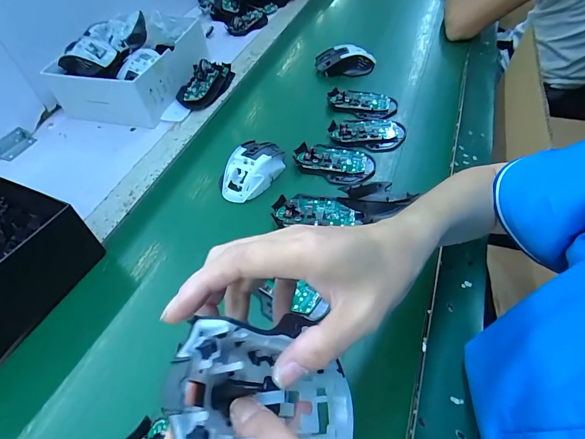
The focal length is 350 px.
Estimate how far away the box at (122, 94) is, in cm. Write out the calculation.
Edge pixels: (63, 109), (209, 55)
Physical span ~ 29.8 cm
Apparent span = sqrt((209 - 63)**2 + (109 - 55)**2) = 156 px
Distance = focal length * physical span / apparent span = 350 * 29.8 / 156 = 66.9 cm
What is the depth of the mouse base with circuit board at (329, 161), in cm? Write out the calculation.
Edge pixels: (293, 157), (375, 169)
Physical span ~ 12.2 cm
Apparent span = sqrt((375 - 293)**2 + (169 - 157)**2) = 83 px
Distance = focal length * physical span / apparent span = 350 * 12.2 / 83 = 51.4 cm
